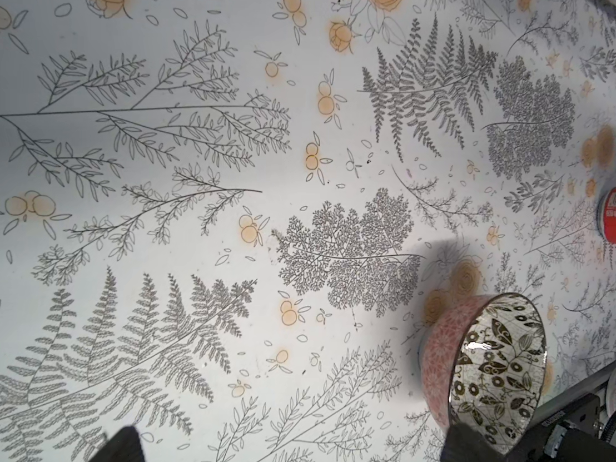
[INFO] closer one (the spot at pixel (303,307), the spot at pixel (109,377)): The spot at pixel (109,377).
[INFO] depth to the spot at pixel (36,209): 16.7 cm.
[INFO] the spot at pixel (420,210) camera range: 30.5 cm.
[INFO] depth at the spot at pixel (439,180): 31.4 cm.
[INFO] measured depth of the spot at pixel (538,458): 41.8 cm.
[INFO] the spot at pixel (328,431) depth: 27.1 cm.
